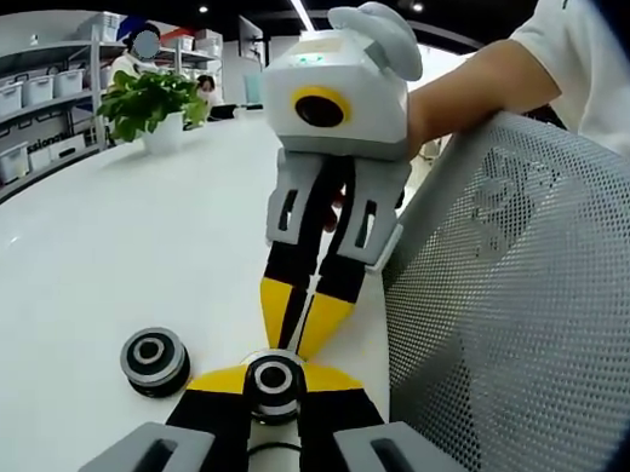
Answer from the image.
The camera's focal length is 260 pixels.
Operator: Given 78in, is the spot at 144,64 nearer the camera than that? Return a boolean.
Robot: true
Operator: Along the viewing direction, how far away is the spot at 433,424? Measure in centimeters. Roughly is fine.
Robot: 11cm
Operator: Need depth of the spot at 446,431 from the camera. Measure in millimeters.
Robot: 103mm
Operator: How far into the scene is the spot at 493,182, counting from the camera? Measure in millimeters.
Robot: 172mm
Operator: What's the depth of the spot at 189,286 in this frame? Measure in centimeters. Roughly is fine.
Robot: 19cm
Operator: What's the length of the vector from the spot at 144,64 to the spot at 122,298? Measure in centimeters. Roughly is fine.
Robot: 161cm
